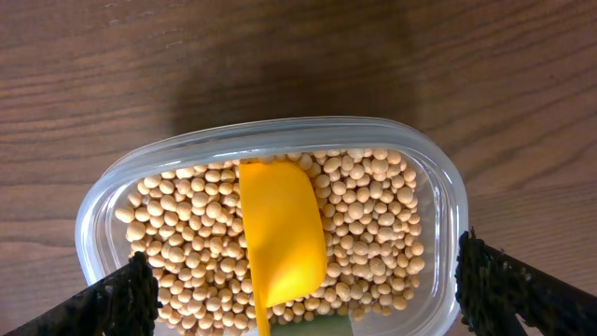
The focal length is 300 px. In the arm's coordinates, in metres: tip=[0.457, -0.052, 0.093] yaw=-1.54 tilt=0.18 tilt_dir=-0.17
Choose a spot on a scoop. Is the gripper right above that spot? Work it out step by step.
Scoop: pixel (281, 213)
Where the gripper would land: (292, 225)
Error right in the picture ≈ -0.005 m
Error up in the picture ≈ 0.005 m
Picture right, in the arm's axes = (cos(yaw), sin(yaw)) = (cos(-1.54), sin(-1.54)) = (0.031, -1.000)
Picture up, in the arm's axes = (-sin(yaw), cos(yaw)) = (1.000, 0.031)
Move = error right × picture right + error up × picture up = -0.005 × (0.031, -1.000) + 0.005 × (1.000, 0.031) = (0.005, 0.005) m
New position = tip + move = (0.457, -0.052) + (0.005, 0.005) = (0.462, -0.047) m
Length of the move = √(0.005² + 0.005²) = 0.007 m
Lined up (within 0.02 m)? 0.007 < 0.02, so yes
